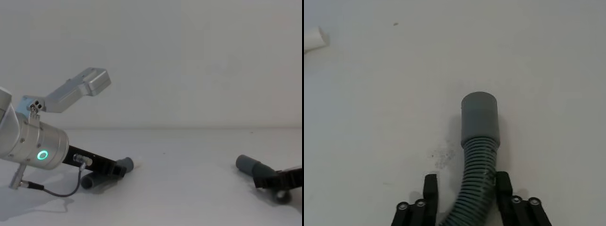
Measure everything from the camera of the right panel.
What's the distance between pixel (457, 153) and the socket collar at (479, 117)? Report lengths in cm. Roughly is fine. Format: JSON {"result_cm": 3}
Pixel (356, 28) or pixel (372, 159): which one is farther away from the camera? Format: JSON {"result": "pixel (356, 28)"}
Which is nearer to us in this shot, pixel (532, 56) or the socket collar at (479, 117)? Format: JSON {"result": "socket collar at (479, 117)"}
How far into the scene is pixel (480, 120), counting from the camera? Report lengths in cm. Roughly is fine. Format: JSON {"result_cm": 17}
